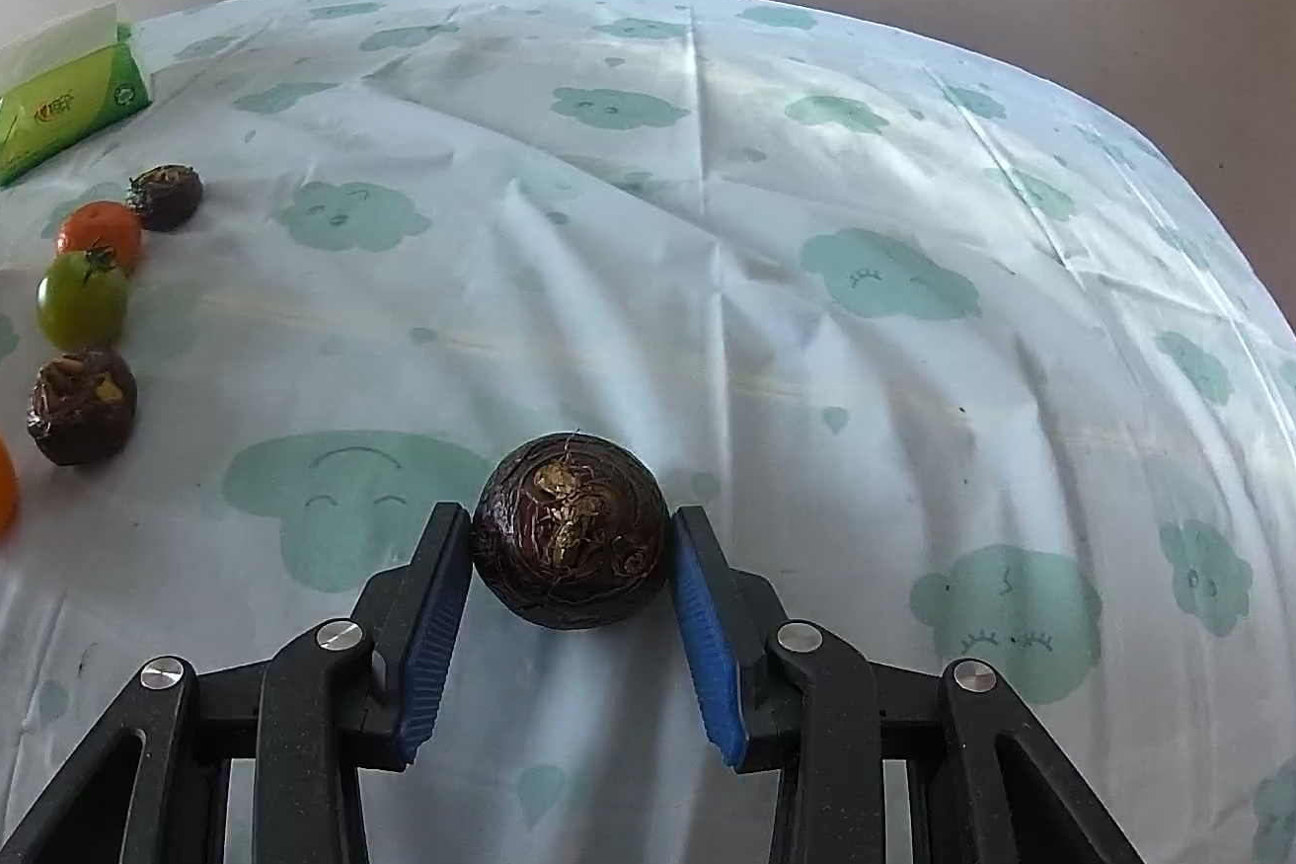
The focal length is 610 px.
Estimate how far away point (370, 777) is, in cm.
9.6
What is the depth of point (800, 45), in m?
0.35
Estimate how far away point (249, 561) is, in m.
0.13
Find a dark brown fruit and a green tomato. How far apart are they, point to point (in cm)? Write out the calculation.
Dark brown fruit: pixel (571, 515), depth ≈ 10.5 cm
Green tomato: pixel (83, 293), depth ≈ 15.1 cm
Offset across the image ≈ 16.6 cm
Depth offset = 15.1 - 10.5 = 4.6 cm
Distance = sqrt(offset across the image^2 + depth offset^2) = sqrt(16.6^2 + 4.6^2) = 17.2 cm
